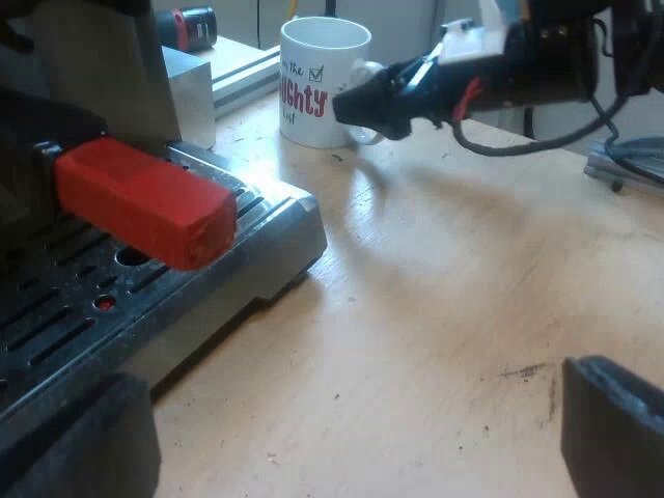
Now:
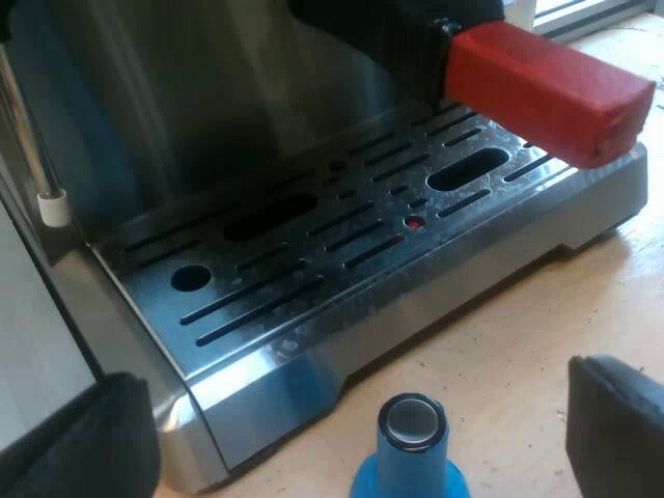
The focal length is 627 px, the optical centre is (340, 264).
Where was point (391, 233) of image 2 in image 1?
[81, 319]
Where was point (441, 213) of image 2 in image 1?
[133, 288]
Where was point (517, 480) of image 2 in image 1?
out of view
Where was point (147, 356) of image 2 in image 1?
out of view
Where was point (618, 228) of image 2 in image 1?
[309, 271]
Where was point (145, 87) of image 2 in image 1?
out of view
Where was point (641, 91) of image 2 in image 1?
[222, 201]
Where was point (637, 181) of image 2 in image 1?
[314, 229]
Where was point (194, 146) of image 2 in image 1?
out of view
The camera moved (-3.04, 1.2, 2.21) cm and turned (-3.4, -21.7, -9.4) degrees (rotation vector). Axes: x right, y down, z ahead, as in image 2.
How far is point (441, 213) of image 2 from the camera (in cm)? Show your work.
Match in image 1: (133, 288)
Lens distortion: small
Corrected for the turn = (133, 288) rotated by (3.4, 21.7, 9.4) degrees = (379, 237)
Shift in x = 379 − 441 = -62 px
Pixels from centre = 379 − 340 = 39 px
Depth = (focal length × move right − pixels from centre × move ahead) / shift = (627 × (-3.04) − 39 × 2.21) / (-62) = (-1906.08 − 86.19) / (-62) = -1992.27 / (-62) = 32.1 cm
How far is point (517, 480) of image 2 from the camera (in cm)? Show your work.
Match in image 1: out of view, so can't triangulate
Depth by eye ≈ 27.7 cm
